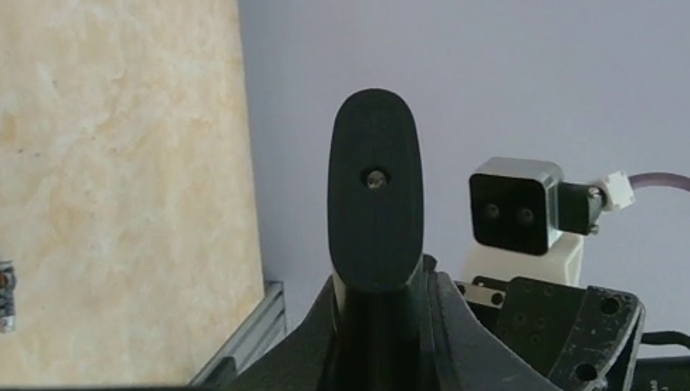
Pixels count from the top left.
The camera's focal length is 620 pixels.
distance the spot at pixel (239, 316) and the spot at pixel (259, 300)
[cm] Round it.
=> approx 7 centimeters
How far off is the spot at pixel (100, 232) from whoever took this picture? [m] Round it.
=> Roughly 0.49 meters from the viewpoint.
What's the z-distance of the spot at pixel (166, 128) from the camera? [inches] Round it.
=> Close to 24 inches.
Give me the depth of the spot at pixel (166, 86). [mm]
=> Depth: 604 millimeters.
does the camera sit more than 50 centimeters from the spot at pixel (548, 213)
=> No.
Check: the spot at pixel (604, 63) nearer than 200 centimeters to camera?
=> Yes.
